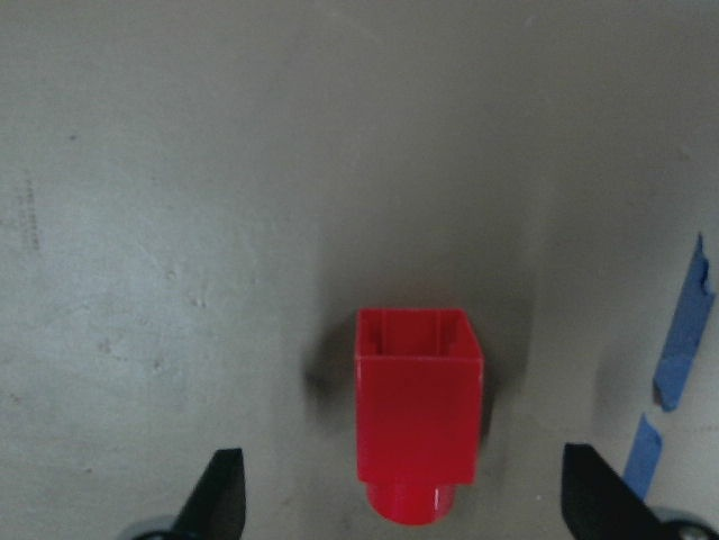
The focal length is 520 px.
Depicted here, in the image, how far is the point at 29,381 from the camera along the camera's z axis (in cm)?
16.7

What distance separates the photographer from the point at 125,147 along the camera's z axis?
0.468 ft

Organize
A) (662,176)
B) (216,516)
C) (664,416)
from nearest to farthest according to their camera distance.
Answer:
(216,516) → (662,176) → (664,416)

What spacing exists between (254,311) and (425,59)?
0.279 feet

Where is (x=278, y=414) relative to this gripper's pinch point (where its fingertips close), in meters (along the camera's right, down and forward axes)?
(-0.039, -0.011, 0.008)

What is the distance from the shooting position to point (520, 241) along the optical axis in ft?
0.483

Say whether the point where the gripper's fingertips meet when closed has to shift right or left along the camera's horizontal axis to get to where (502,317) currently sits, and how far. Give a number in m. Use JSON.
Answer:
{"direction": "right", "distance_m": 0.030}

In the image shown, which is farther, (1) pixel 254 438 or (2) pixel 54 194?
(1) pixel 254 438

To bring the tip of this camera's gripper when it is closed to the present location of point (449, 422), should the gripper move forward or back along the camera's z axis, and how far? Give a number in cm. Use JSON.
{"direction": "back", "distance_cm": 2.9}

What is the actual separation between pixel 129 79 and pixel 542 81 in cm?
10.7

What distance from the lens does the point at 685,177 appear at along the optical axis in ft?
0.461

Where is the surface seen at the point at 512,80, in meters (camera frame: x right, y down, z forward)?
(0.039, -0.049, 0.134)

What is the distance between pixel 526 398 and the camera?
6.43 inches

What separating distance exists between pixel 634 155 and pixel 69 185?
0.155 meters

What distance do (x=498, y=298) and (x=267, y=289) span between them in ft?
0.222

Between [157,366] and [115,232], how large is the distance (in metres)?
0.044

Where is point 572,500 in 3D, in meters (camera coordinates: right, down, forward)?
(0.056, 0.061, 0.139)

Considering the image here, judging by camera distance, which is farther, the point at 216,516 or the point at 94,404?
the point at 94,404

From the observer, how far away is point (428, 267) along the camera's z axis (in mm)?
151

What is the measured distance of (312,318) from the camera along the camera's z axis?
15.7 centimetres

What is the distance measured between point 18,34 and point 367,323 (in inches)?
4.70

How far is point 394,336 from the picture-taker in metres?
0.146

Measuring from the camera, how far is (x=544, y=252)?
0.148 m

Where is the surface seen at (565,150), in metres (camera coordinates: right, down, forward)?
(0.054, -0.032, 0.139)

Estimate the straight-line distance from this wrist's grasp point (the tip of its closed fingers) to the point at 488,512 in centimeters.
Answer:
4.4

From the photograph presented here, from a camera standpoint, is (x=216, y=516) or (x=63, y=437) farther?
(x=63, y=437)

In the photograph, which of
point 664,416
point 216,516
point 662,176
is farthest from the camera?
point 664,416
